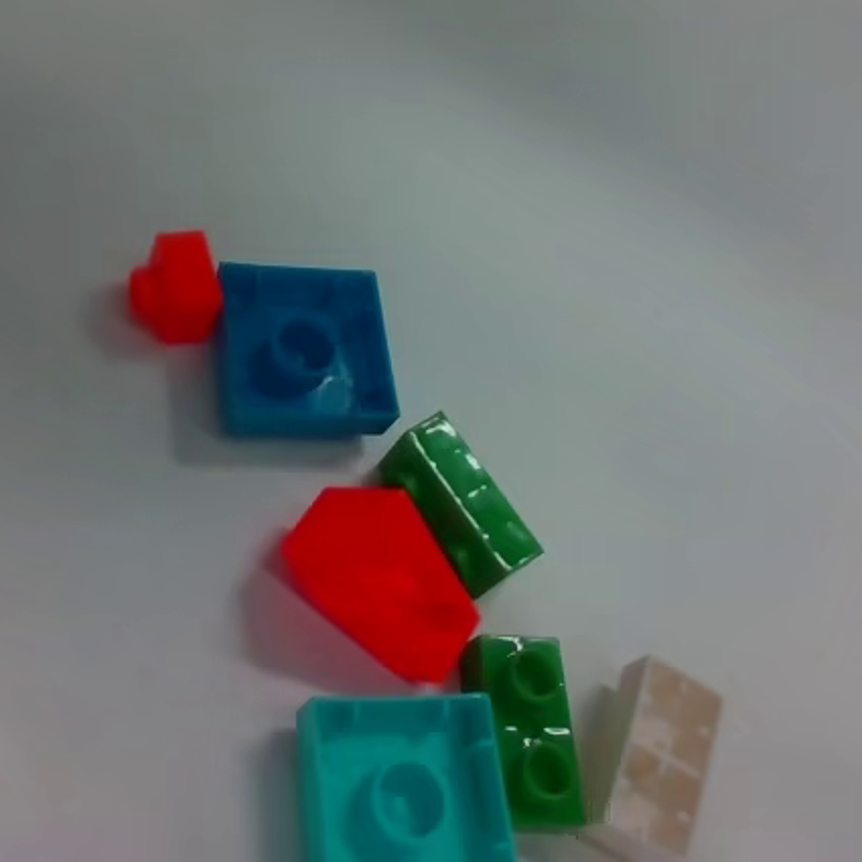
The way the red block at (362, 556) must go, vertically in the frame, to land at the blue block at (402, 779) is down.
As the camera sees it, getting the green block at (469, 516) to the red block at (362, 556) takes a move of 2.0 cm left, 0.6 cm down and 1.1 cm back.
